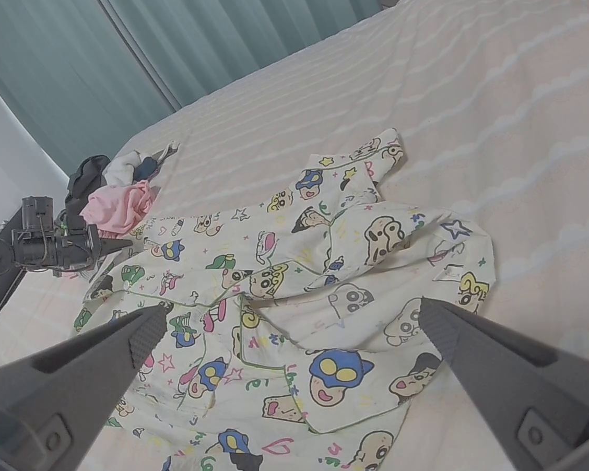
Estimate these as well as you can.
What depth does the camera see the point at (337, 272) at (centimetres)?
25.8 centimetres.
What depth does the camera see the point at (290, 144) at (centimetres)?
49.6 centimetres.
What depth does the camera see the point at (43, 255) at (centimetres)?
35.1 centimetres.
